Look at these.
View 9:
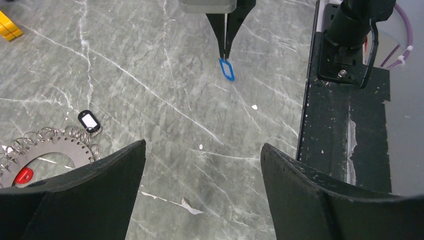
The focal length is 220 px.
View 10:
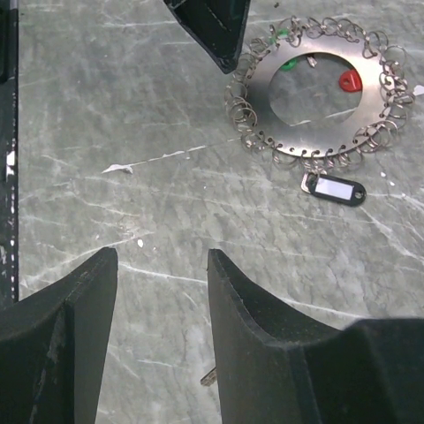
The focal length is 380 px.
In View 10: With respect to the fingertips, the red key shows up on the right side of the frame.
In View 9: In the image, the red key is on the left.
